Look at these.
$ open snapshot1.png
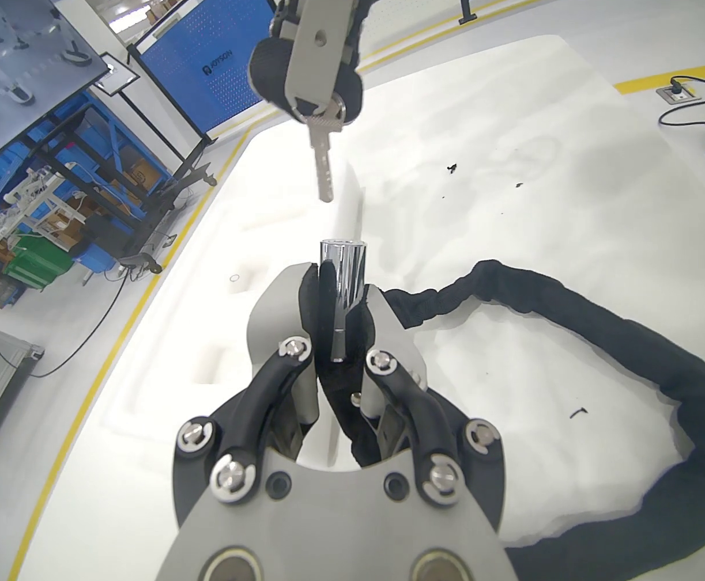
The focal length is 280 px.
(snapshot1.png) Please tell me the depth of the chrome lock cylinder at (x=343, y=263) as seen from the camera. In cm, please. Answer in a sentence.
The chrome lock cylinder at (x=343, y=263) is at a depth of 10.7 cm.

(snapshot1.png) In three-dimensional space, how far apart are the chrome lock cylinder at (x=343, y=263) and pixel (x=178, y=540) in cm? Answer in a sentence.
The 3D distance between the chrome lock cylinder at (x=343, y=263) and pixel (x=178, y=540) comes to 8.9 cm.

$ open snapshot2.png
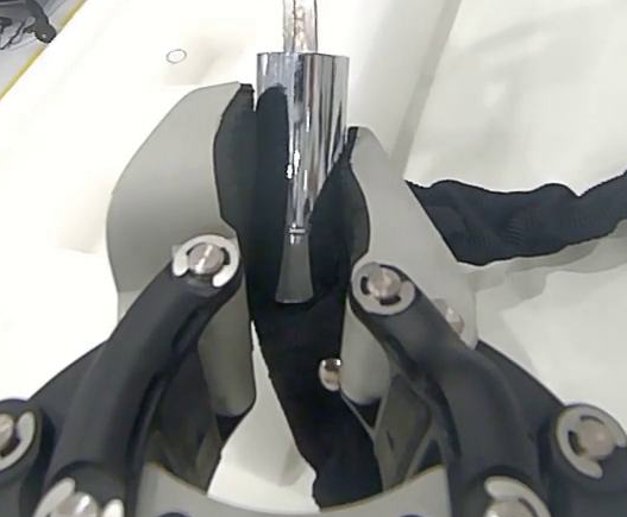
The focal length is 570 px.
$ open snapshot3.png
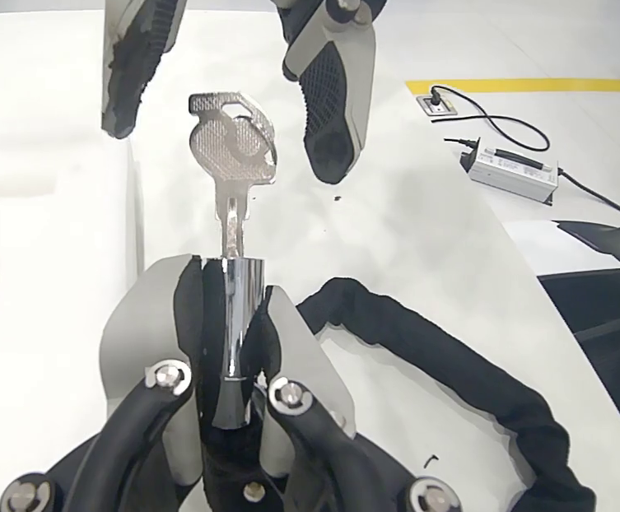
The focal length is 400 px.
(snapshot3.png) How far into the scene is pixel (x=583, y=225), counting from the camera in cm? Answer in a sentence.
Looking through the camera, pixel (x=583, y=225) is about 76.2 cm away.

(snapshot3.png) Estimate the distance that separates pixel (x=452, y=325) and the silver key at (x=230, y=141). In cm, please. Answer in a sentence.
Pixel (x=452, y=325) and the silver key at (x=230, y=141) sit about 21.0 cm from each other.

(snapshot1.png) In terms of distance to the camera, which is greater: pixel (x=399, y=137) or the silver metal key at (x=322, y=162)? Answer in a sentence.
Comparing how far pixel (x=399, y=137) and the silver metal key at (x=322, y=162) are from the camera, the farther is pixel (x=399, y=137).

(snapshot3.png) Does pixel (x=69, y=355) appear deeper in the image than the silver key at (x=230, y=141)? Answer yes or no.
Yes.

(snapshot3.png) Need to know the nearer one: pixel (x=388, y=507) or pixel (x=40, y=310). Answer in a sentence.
Depth-wise, of pixel (x=388, y=507) and pixel (x=40, y=310), the nearer is pixel (x=388, y=507).

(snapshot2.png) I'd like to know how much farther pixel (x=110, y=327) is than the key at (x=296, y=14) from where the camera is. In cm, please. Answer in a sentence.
From the camera, pixel (x=110, y=327) is more distant than the key at (x=296, y=14) by 7.7 cm.

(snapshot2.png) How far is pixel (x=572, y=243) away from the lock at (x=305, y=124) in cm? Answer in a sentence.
A string stretched from pixel (x=572, y=243) to the lock at (x=305, y=124) would measure 11.0 cm.

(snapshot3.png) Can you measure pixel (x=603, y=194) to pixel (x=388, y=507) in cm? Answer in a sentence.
The straight-line distance between pixel (x=603, y=194) and pixel (x=388, y=507) is 165.0 cm.

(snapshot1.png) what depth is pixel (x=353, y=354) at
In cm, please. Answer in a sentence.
In camera coordinates, pixel (x=353, y=354) has a depth of 10.9 cm.

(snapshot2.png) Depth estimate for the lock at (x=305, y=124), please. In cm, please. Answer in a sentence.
The z-distance from the camera to the lock at (x=305, y=124) is 11.2 cm.

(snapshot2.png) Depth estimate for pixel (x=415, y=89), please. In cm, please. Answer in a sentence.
The distance from the camera to pixel (x=415, y=89) comes out to 24.7 cm.

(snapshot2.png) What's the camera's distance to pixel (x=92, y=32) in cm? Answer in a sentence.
The picture puts pixel (x=92, y=32) at a depth of 31.2 cm.

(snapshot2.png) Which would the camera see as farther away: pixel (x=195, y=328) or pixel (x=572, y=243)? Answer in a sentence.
Of pixel (x=195, y=328) and pixel (x=572, y=243), the camera is farther from pixel (x=572, y=243).

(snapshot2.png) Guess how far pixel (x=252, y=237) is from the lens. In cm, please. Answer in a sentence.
Pixel (x=252, y=237) lies at roughly 11.3 cm from the camera.

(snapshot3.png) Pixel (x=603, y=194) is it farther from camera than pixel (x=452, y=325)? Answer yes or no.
Yes.

